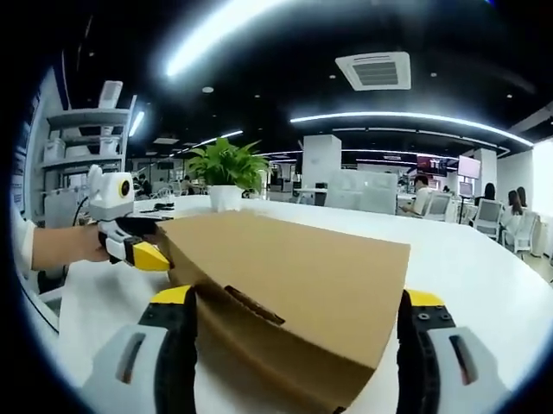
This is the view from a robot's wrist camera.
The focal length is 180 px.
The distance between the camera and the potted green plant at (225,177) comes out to 0.70 meters.
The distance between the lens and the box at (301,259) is 0.13 meters.
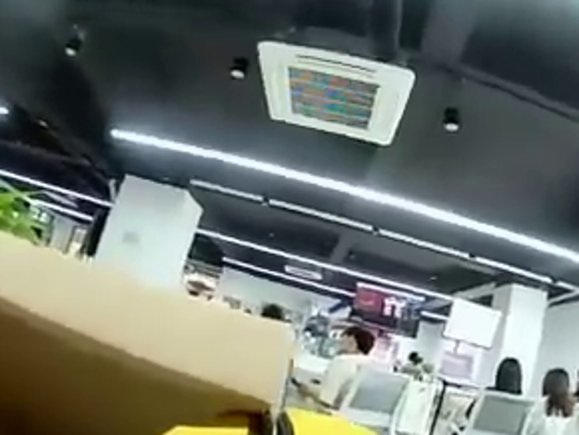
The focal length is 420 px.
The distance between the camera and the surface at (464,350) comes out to 3.45 meters.
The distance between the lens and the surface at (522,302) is 5.35 meters.
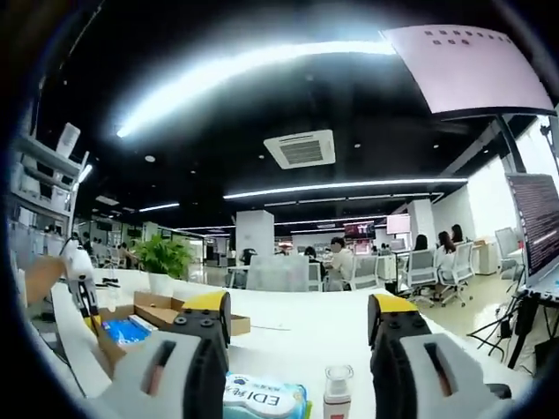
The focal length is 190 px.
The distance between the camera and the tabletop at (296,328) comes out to 0.51 meters.
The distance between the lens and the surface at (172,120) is 2.04 meters.
